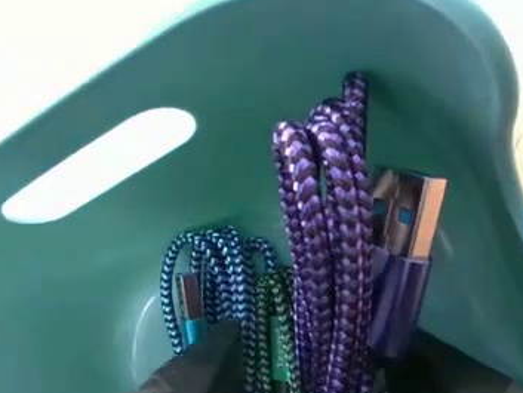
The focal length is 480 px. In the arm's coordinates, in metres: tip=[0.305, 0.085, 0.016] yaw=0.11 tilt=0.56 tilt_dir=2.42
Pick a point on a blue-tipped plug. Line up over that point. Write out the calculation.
Blue-tipped plug: pixel (408, 193)
Going straight down, the gripper lands at: (326, 342)
Gap right in the picture: about 0.021 m
Gap up in the picture: about 0.030 m
Picture right, in the arm's axes = (cos(yaw), sin(yaw)) = (cos(0.11), sin(0.11)) = (0.994, 0.110)
Picture up, in the arm's axes = (-sin(yaw), cos(yaw)) = (-0.110, 0.994)
Move = gap right * picture right + gap up * picture up = 0.021 * (0.994, 0.110) + 0.030 * (-0.110, 0.994) = (0.018, 0.032) m
New position = tip + move = (0.305, 0.085) + (0.018, 0.032) = (0.323, 0.117) m
Length of the move = sqrt(0.018^2 + 0.032^2) = 0.037 m
Lined up to begin with (within 0.02 m)? 0.037 >= 0.02, so no
